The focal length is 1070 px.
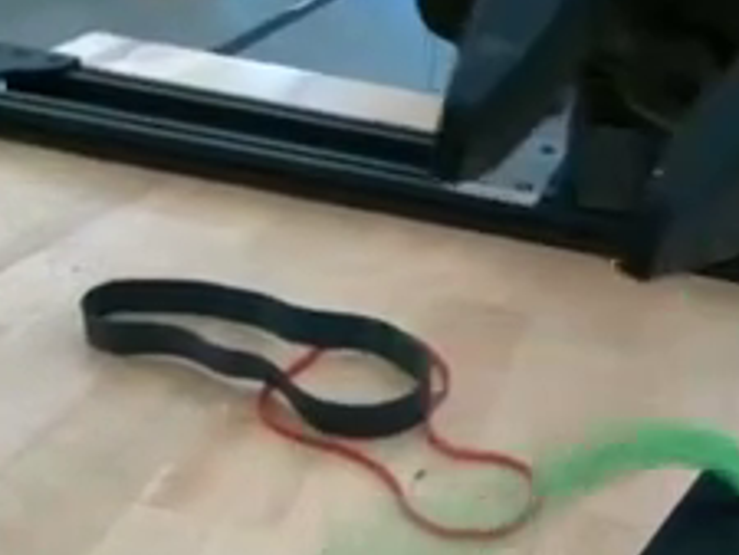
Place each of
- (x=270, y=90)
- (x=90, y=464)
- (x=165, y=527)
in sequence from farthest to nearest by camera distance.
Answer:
(x=270, y=90) > (x=90, y=464) > (x=165, y=527)

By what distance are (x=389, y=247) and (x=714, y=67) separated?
0.349m

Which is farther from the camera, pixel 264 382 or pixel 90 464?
pixel 264 382

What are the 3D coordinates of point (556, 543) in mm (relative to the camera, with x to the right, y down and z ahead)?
(61, 87, 343)

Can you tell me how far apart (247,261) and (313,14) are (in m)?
3.341

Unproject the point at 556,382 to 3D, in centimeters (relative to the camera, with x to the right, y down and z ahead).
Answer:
(7.5, 4.2, 42.6)

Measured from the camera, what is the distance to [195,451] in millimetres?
390

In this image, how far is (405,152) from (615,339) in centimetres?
18.7

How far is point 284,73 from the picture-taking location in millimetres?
718

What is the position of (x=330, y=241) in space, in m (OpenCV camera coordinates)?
(-0.016, -0.017, 0.527)

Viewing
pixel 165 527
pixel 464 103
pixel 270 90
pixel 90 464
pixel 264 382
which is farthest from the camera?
pixel 270 90

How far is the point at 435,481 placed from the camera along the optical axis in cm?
37.3

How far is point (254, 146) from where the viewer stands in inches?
23.20

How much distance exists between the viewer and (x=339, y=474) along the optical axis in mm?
377

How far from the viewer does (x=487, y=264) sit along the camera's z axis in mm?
510

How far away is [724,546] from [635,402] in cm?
34.2

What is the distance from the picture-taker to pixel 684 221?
11.3 centimetres

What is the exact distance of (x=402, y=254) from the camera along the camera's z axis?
1.701 feet

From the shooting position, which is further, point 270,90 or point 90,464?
point 270,90

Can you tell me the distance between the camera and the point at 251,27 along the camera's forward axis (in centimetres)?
360.9

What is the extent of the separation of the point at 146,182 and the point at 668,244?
0.490 metres

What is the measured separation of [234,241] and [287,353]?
102mm
